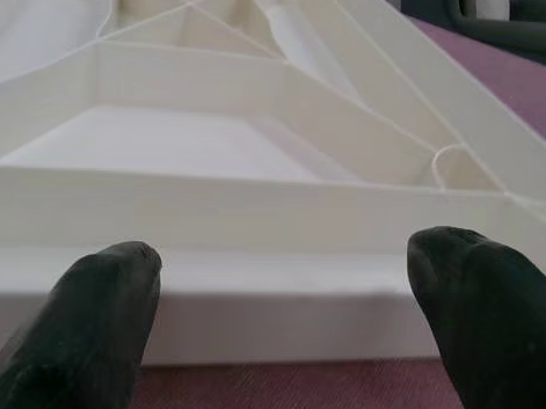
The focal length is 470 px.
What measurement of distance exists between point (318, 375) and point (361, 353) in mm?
12

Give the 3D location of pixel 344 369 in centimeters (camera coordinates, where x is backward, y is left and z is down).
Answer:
(-12.3, -1.9, 4.3)

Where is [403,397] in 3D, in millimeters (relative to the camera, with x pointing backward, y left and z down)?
(-120, -33, 49)

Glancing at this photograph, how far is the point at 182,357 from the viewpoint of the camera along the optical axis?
11.0 cm

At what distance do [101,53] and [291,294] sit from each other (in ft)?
0.41

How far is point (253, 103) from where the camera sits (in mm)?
208

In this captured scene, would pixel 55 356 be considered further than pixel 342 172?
No

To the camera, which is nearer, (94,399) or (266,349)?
(94,399)

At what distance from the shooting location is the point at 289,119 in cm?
20.6

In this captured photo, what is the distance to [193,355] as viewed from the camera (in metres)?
0.11

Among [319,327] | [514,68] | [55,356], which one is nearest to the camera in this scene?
[55,356]

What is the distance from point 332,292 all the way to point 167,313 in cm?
3.7

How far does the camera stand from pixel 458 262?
0.283 feet

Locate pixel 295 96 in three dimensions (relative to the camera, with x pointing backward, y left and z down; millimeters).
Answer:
(-205, -9, -46)

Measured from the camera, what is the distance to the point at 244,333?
0.351 ft

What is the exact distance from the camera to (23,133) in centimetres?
15.7

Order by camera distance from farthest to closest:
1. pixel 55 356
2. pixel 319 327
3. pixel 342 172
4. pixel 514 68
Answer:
pixel 514 68 > pixel 342 172 > pixel 319 327 > pixel 55 356

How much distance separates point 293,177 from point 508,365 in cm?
11.3

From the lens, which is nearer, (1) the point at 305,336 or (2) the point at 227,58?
(1) the point at 305,336

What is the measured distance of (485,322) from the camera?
7.7 cm

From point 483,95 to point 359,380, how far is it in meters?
0.13

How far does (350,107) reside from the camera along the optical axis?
18.9 centimetres

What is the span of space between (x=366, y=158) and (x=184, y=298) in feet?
0.36
